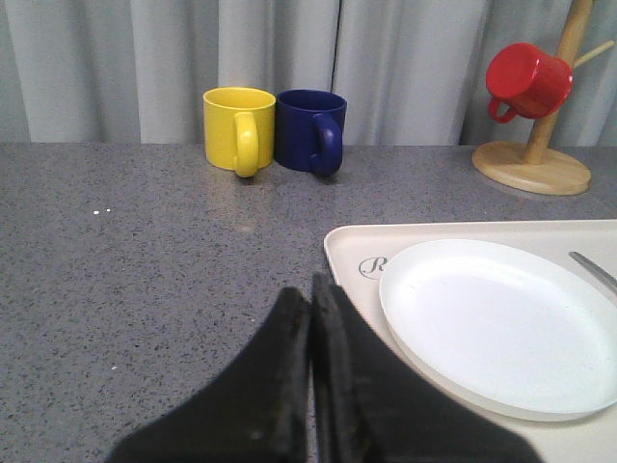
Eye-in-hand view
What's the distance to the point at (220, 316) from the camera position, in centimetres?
Close to 36.0 centimetres.
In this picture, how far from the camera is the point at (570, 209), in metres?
It's about 0.556 metres away.
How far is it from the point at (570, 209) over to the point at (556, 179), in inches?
Estimated: 2.3 inches.
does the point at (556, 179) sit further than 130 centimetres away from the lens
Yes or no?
No.
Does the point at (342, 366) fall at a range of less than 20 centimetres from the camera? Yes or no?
Yes.
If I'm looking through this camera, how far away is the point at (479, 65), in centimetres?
67.0 centimetres, roughly.
